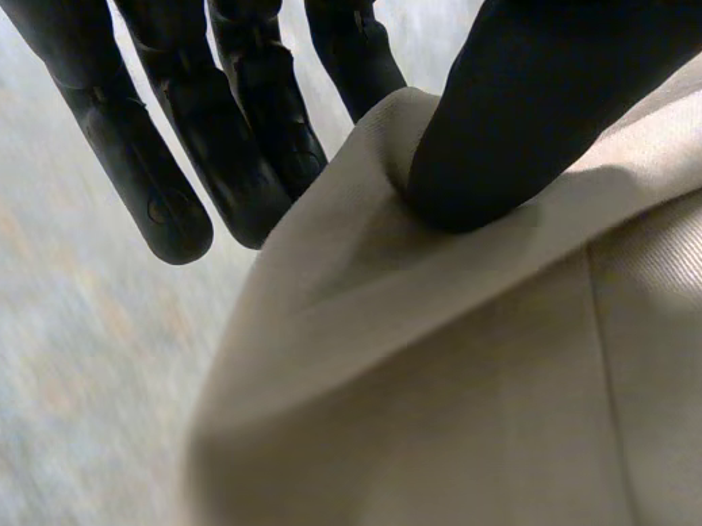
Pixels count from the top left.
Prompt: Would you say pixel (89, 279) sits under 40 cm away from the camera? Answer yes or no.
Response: no

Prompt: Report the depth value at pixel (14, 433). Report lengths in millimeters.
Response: 543 mm

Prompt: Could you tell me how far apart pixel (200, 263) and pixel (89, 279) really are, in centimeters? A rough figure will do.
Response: 12 cm

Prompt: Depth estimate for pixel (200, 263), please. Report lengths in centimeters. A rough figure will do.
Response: 59 cm

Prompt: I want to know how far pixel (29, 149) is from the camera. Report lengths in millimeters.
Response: 528 mm

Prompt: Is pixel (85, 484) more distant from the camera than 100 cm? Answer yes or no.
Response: no

